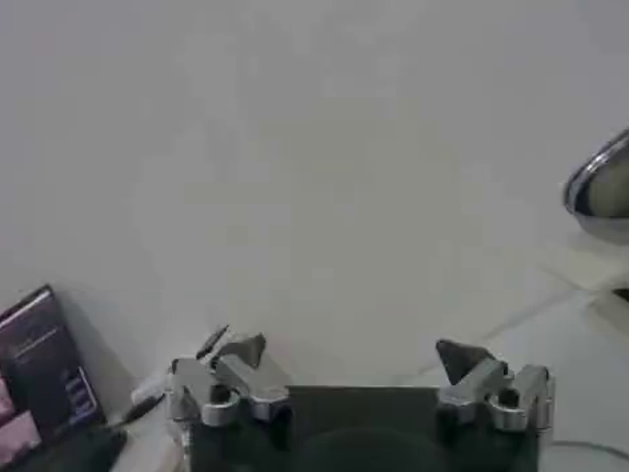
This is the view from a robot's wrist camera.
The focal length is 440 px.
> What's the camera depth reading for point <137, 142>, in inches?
about 27.4 in
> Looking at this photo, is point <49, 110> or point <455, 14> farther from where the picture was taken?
point <49, 110>
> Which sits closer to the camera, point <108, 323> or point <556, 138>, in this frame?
point <556, 138>
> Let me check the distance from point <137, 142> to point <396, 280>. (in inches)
about 18.0 in
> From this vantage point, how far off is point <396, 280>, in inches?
about 26.8 in
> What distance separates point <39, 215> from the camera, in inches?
about 29.4 in
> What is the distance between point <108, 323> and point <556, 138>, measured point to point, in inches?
about 30.3 in
